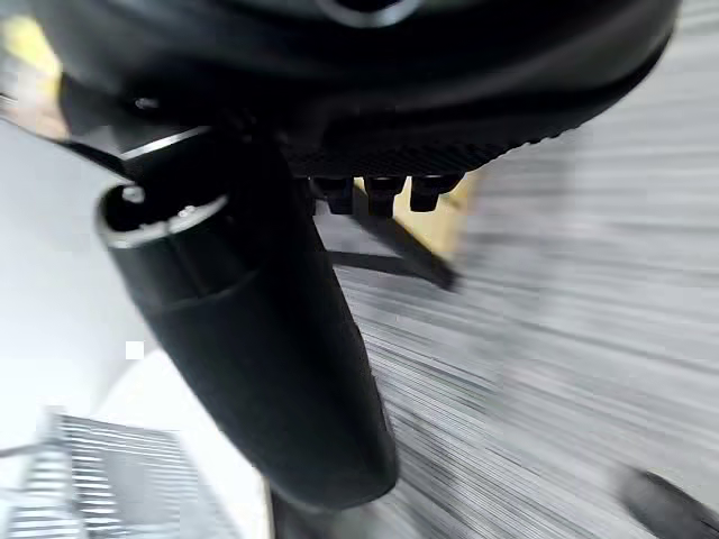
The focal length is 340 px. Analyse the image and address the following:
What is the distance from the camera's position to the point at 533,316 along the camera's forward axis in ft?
2.127

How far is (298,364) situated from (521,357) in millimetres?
673

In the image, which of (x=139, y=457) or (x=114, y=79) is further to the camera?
(x=139, y=457)

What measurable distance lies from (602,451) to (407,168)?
0.639m

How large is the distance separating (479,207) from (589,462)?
0.540m

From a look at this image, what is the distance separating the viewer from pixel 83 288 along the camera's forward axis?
792mm

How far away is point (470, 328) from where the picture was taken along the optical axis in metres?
0.722

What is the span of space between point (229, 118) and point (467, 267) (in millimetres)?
769

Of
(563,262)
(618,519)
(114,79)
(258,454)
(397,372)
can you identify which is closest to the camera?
(114,79)

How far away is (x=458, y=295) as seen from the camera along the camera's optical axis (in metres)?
0.765

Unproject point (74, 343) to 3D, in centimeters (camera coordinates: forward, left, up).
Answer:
(78.9, 66.0, -14.5)

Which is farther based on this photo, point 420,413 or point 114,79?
point 420,413

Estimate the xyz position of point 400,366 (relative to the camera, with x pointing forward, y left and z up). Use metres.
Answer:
(0.804, -0.100, -0.204)

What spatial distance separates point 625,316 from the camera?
1.831 ft

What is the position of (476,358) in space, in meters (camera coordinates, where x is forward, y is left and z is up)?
(0.692, -0.242, -0.159)

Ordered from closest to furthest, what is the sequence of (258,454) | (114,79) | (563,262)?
1. (114,79)
2. (258,454)
3. (563,262)

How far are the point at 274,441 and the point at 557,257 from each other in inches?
28.20

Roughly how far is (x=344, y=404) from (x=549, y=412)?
64.0 cm

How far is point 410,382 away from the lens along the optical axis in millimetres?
772

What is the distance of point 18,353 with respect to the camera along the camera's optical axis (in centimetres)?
72.3

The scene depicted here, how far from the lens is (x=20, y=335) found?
0.723m

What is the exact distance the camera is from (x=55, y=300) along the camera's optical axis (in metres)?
0.757

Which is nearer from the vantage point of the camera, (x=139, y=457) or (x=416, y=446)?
(x=139, y=457)
